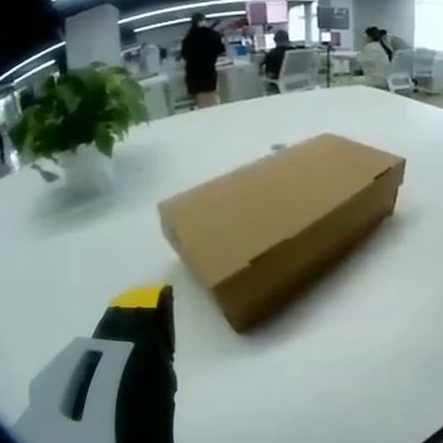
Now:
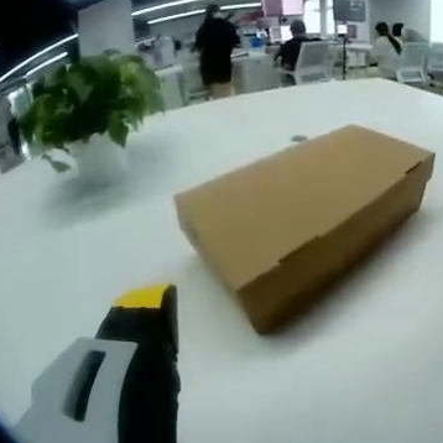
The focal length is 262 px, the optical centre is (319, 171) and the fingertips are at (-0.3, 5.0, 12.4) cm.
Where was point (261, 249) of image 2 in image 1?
[235, 252]
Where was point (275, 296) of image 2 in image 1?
[248, 296]
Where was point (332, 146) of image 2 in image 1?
[308, 154]
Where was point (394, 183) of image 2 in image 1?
[361, 189]
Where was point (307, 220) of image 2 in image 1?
[279, 224]
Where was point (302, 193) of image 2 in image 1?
[275, 199]
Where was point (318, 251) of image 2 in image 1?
[288, 253]
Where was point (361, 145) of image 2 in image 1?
[336, 152]
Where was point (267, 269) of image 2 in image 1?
[238, 269]
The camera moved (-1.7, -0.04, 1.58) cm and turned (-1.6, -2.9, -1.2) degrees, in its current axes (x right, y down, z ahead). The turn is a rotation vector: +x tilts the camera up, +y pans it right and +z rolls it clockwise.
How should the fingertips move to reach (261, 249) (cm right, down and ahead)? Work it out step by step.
Same point in image 1: (235, 252)
Lens distortion: too large to triangulate
Depth by eye ~ 19.8 cm
Right of the camera ~ -4.6 cm
Down from the camera ~ 6.2 cm
From the fingertips = (right, down, depth) - fingertips = (-4.6, 6.2, 19.8) - (-0.3, 5.0, 12.4) = (-4.3, 1.2, 7.4) cm
Between the fingers? no
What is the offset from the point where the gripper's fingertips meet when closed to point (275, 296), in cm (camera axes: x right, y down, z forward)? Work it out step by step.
Same point in image 1: (248, 296)
Lens distortion: too large to triangulate
Depth by eye ~ 19.9 cm
Right of the camera ~ -3.7 cm
Down from the camera ~ 10.5 cm
From the fingertips = (right, down, depth) - fingertips = (-3.7, 10.5, 19.9) - (-0.3, 5.0, 12.4) = (-3.4, 5.5, 7.5) cm
Between the fingers? no
